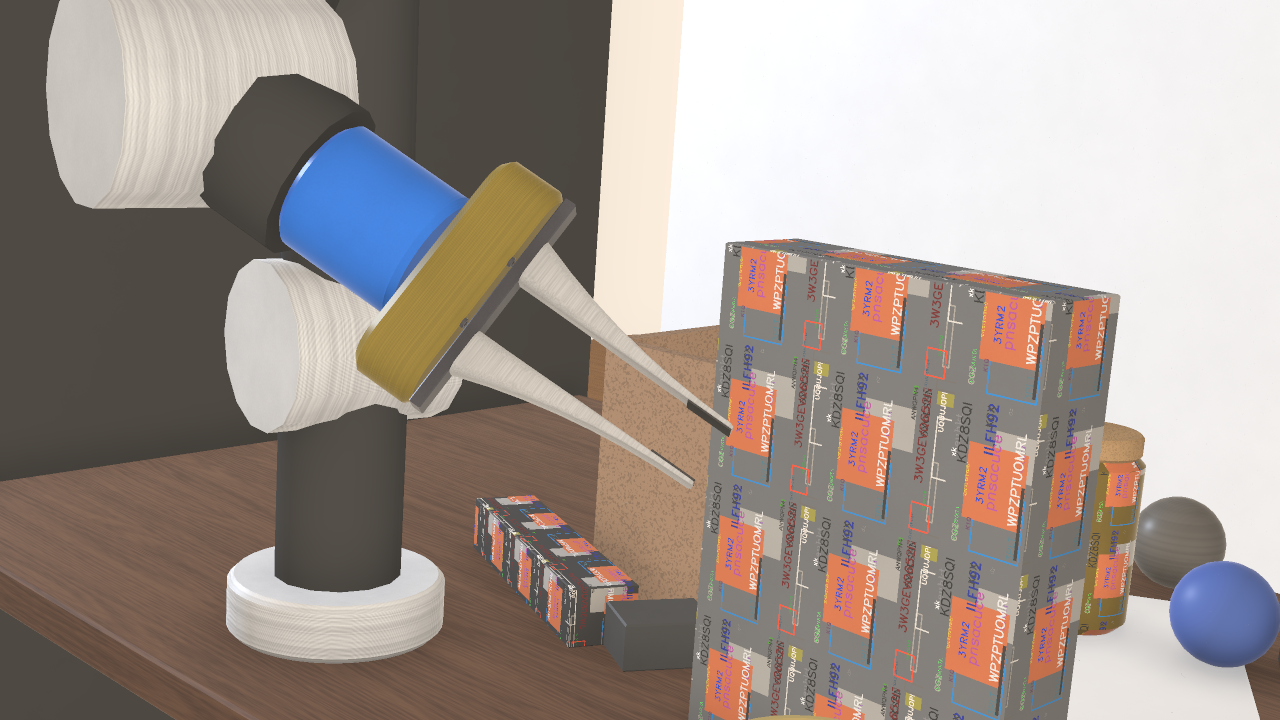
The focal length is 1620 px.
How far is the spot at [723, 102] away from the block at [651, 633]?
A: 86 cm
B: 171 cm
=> A
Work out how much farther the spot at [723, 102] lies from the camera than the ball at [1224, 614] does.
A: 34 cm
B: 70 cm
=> B
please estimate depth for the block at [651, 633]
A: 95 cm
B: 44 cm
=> A
